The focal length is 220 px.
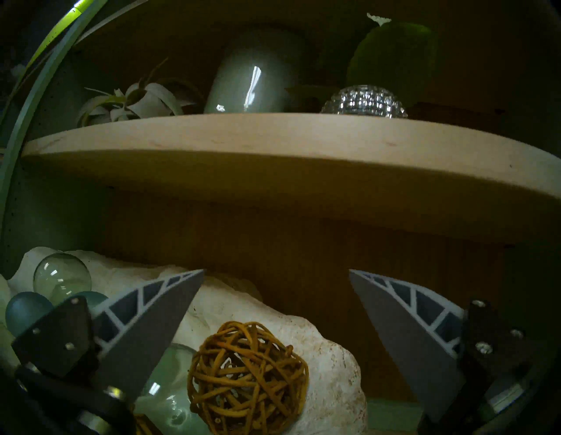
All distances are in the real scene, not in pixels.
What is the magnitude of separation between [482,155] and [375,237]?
27.4 cm

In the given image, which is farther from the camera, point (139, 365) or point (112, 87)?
point (112, 87)

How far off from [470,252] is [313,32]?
0.43m

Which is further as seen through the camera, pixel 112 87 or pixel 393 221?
pixel 112 87

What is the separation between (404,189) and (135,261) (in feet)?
1.80

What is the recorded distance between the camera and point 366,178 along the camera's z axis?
0.13m

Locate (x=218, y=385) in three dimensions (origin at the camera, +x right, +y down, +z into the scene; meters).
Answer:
(-0.033, 0.097, 0.109)

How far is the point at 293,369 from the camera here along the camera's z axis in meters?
0.12

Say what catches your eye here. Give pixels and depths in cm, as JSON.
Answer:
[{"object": "shelf", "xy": [273, 145], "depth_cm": 12.8}]

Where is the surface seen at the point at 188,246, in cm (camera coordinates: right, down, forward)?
(-18.8, 6.6, 44.3)

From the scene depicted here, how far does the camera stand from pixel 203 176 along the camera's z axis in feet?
0.71

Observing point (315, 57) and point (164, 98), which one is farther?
point (315, 57)

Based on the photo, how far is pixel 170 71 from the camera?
1.281 ft

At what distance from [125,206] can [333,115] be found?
1.885 feet

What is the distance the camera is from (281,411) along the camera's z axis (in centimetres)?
11.1

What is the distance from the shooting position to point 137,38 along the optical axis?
306 millimetres

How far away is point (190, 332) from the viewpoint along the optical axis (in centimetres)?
26.1

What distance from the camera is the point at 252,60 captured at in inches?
10.46
